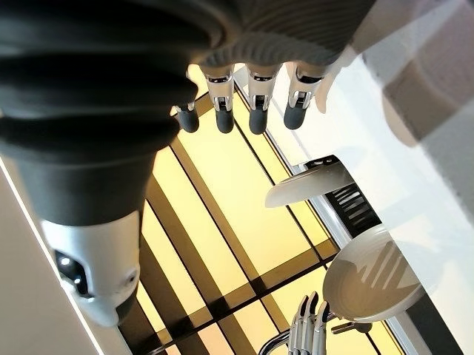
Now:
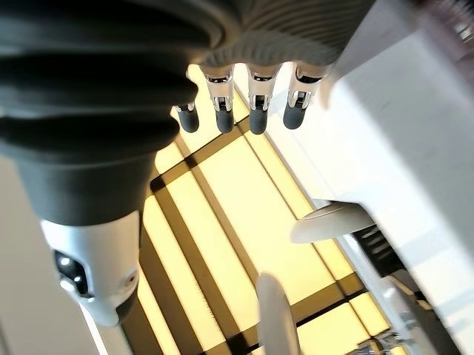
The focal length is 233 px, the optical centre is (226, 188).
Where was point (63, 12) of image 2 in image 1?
on the gripper
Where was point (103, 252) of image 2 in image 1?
on the gripper
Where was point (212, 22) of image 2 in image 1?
on the gripper
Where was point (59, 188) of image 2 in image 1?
on the gripper
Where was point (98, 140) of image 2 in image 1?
on the gripper
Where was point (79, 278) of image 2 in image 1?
on the gripper
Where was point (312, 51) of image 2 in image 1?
on the gripper
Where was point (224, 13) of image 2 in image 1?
on the gripper
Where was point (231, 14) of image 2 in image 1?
on the gripper
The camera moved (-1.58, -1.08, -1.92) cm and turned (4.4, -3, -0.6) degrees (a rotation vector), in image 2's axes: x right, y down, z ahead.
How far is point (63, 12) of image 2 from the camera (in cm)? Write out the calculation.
Match in image 1: it moves with the camera, so can't triangulate
Depth by eye ≈ 4.0 cm
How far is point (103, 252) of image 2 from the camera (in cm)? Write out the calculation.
Match in image 1: it moves with the camera, so can't triangulate
Depth by eye ≈ 6.9 cm
